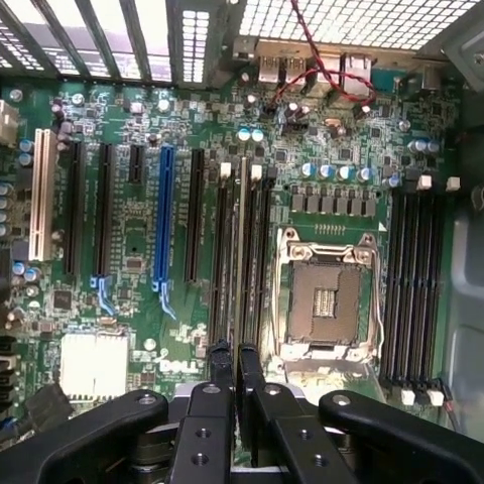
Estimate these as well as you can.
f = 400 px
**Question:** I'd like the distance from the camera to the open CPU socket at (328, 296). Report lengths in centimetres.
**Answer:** 28.0cm.

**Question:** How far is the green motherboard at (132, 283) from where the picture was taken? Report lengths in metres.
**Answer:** 0.275m.

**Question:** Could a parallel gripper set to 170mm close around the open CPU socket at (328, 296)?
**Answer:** Yes.

